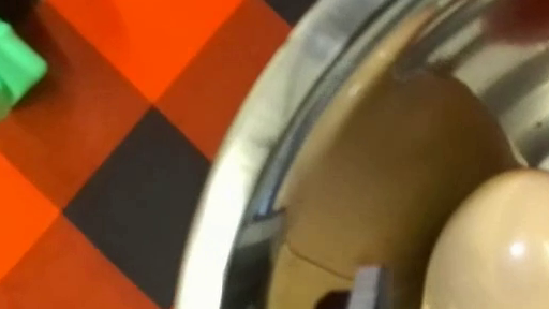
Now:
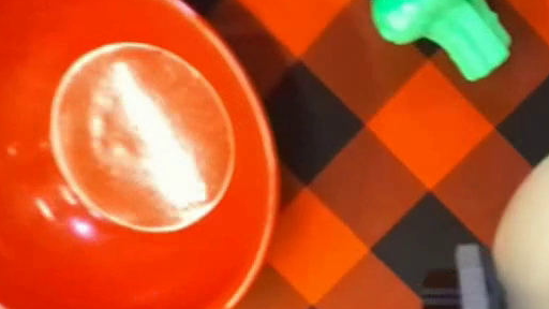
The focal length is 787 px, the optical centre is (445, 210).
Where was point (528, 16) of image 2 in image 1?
[91, 36]
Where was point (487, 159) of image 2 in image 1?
[53, 262]
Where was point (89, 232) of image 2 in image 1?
out of view
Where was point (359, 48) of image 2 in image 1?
out of view
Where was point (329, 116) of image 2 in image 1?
out of view
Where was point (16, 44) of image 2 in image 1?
out of view
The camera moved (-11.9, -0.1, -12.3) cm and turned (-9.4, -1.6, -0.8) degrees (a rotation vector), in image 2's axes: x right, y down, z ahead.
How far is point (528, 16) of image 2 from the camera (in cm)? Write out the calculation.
In image 1: (91, 36)
Lens distortion: small
With the camera's turn undone = (91, 36) rotated by (9.4, 1.6, 0.8) degrees = (103, -108)
Shift in x = 103 − 528 = -425 px
Pixels from centre = 103 − 445 = -342 px
Depth = (focal length × move right − pixels from centre × move ahead) / shift = (787 × (-11.9) − (-342) × (-12.3)) / (-425) = (-9365.3 − 4206.6) / (-425) = -13571.9 / (-425) = 31.9 cm
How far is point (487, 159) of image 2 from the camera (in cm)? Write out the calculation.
In image 1: (53, 262)
Lens distortion: small
With the camera's turn undone = (53, 262) rotated by (9.4, 1.6, 0.8) degrees = (79, 127)
Shift in x = 79 − 487 = -408 px
Pixels from centre = 79 − 445 = -366 px
Depth = (focal length × move right − pixels from centre × move ahead) / shift = (787 × (-11.9) − (-366) × (-12.3)) / (-408) = (-9365.3 − 4501.8) / (-408) = -13867.1 / (-408) = 34.0 cm
